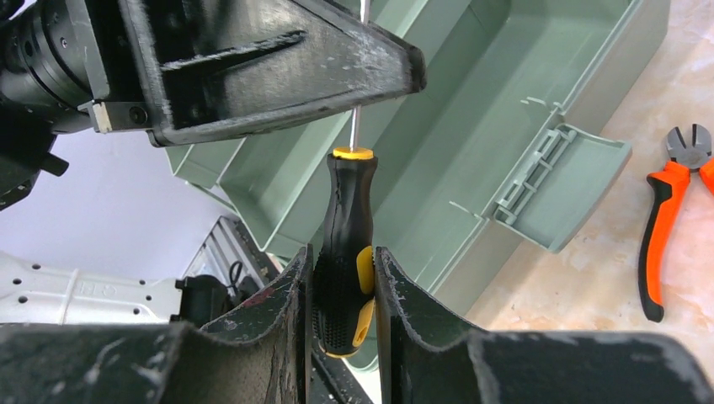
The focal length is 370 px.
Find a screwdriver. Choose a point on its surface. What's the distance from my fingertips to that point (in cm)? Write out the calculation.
Where the fingertips would meet: pixel (347, 254), depth ≈ 14.9 cm
Screwdriver: pixel (343, 275), depth ≈ 13.0 cm
Ahead = object depth - fingertip depth = 13.0 - 14.9 = -1.9 cm
Right of the fingertips ≈ -0.1 cm
Down from the fingertips ≈ 0.5 cm
Distance = √(ahead² + right² + down²) = √((-1.9)² + (-0.1)² + 0.5²) = 2.0 cm
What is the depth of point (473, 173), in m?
0.42
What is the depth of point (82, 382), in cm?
3.1
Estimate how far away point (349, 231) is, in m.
0.13
